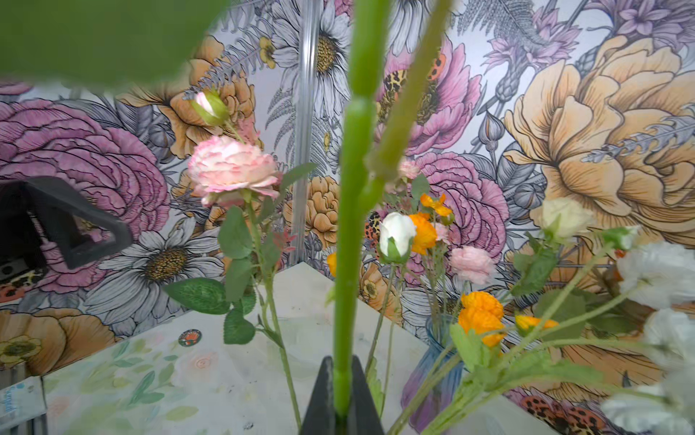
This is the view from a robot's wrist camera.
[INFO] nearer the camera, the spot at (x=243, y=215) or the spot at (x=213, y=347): spot at (x=243, y=215)
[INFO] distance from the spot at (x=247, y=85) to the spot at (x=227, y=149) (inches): 22.7
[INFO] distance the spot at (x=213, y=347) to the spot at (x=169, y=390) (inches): 4.5
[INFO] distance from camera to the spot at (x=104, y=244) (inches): 7.2
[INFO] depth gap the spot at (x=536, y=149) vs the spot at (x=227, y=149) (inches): 10.6
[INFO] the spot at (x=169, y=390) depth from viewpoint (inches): 19.9
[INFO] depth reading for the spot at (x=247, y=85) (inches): 26.3
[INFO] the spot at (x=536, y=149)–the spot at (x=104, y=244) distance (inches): 25.9
